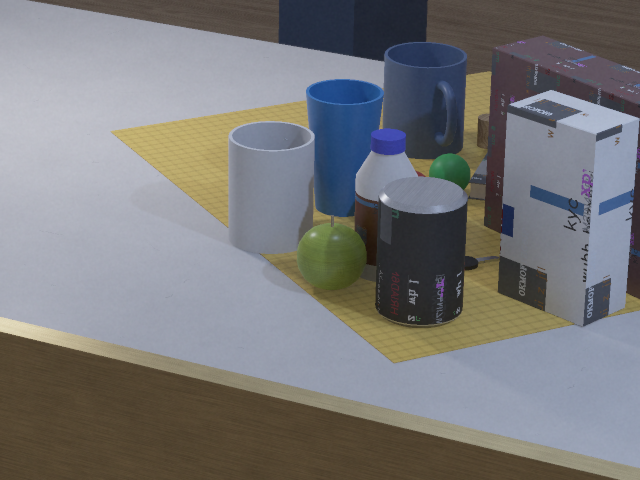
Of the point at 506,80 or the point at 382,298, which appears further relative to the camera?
the point at 506,80

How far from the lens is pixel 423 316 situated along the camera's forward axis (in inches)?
76.68

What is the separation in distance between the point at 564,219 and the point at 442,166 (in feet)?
0.93

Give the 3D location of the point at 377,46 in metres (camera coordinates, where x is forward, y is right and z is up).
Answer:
(4.771, 0.117, 0.394)

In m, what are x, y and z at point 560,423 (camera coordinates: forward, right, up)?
(1.805, 0.185, -0.141)

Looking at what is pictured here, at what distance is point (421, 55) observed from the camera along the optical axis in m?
2.36

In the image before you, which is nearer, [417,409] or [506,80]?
[417,409]

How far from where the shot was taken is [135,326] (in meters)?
1.95

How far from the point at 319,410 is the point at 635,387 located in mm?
426

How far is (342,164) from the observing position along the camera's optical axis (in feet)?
7.06

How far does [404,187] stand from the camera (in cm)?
195.1

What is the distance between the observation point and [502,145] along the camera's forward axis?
2.12 meters

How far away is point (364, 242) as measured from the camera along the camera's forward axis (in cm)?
203.4

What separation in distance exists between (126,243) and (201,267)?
0.09 metres

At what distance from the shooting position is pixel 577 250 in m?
1.95

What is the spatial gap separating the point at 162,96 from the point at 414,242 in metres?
0.62

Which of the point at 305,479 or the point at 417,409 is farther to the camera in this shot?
the point at 417,409

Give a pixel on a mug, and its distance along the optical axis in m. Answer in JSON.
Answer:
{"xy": [270, 186], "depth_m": 2.069}
